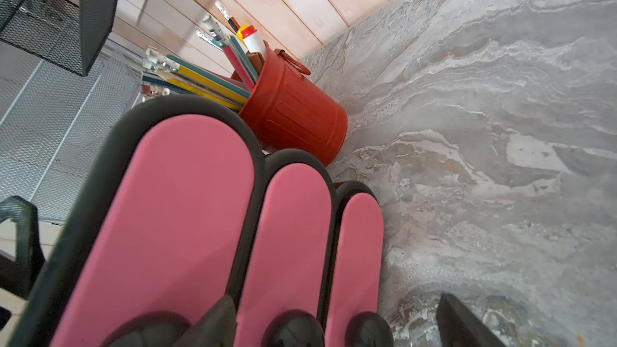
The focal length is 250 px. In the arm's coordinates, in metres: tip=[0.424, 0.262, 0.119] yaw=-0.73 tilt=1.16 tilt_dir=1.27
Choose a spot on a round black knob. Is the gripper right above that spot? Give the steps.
Round black knob: at (293, 340)
Spot straight below the gripper: (450, 317)
Error right in the image ≈ -0.032 m
Error up in the image ≈ -0.010 m
Image right, in the arm's axes = (cos(yaw), sin(yaw)) = (cos(-0.73), sin(-0.73)) = (0.745, -0.667)
Image up, in the arm's axes = (-sin(yaw), cos(yaw)) = (0.667, 0.745)
Move = error right * image right + error up * image up = -0.032 * (0.745, -0.667) + (-0.010) * (0.667, 0.745) = (-0.031, 0.014) m
Goal = tip + move = (0.424, 0.262) + (-0.031, 0.014) = (0.393, 0.276) m
Distance to move = sqrt((-0.031)^2 + 0.014^2) = 0.034 m
Lined up (within 0.02 m)? 0.034 >= 0.02, so no
